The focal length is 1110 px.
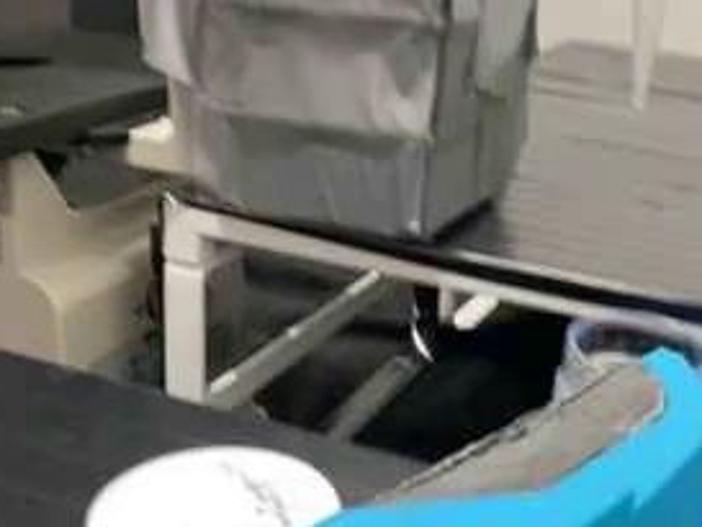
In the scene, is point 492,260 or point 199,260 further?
point 199,260

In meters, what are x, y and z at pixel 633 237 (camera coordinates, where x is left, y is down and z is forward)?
(-0.102, -0.009, 0.397)

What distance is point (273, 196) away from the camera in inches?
15.23

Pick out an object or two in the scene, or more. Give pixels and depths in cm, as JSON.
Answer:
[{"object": "white cap", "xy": [214, 515], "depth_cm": 18.7}]

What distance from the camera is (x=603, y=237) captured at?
39.6 cm

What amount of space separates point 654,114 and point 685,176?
0.129 meters

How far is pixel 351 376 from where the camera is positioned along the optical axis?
2.074ft

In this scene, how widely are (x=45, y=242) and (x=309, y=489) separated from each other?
274 millimetres

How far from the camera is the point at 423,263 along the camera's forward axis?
1.225ft

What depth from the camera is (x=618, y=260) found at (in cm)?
37.0

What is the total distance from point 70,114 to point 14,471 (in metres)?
0.207

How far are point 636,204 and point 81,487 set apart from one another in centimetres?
26.5

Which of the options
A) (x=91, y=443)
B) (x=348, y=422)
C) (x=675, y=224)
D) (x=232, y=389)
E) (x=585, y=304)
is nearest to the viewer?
(x=91, y=443)

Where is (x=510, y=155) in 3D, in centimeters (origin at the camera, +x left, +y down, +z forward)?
(-6.1, -4.2, 42.8)

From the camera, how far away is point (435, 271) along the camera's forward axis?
1.223 ft

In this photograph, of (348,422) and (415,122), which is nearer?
(415,122)

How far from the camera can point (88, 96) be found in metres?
0.441

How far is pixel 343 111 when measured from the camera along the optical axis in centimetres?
36.5
